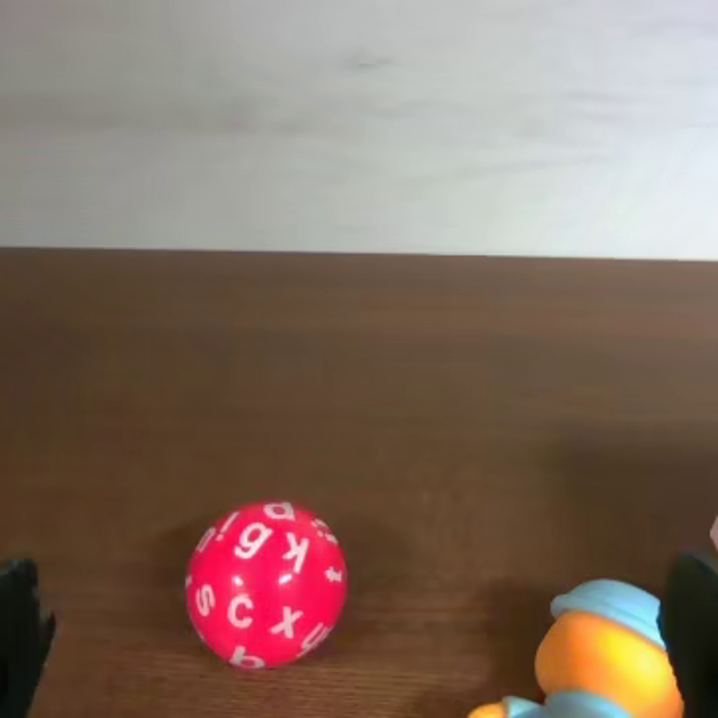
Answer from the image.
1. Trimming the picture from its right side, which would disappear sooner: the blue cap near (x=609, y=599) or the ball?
The blue cap
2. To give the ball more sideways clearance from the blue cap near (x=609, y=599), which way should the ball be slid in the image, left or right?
Left
